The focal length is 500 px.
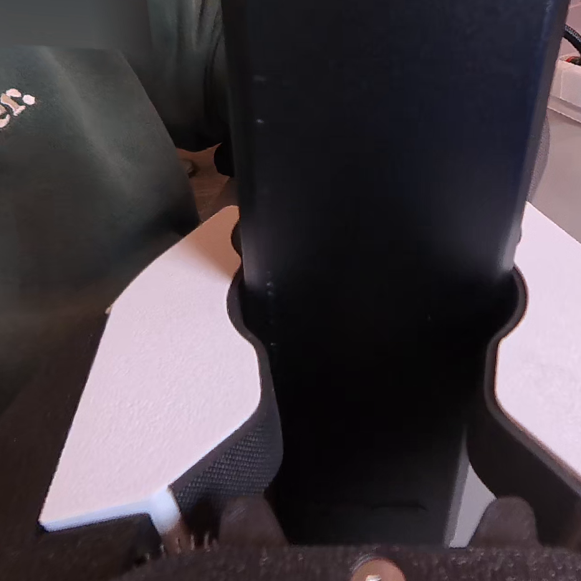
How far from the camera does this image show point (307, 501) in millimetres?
120

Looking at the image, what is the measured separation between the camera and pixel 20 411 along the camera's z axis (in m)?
0.083

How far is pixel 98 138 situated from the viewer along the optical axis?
314 mm

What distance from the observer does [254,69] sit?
0.224 feet

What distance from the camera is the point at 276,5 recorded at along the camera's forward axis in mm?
63

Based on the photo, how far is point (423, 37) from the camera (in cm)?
6.2

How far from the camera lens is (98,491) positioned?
0.232 ft

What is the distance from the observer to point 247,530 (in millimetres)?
63

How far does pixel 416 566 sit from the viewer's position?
0.174 ft
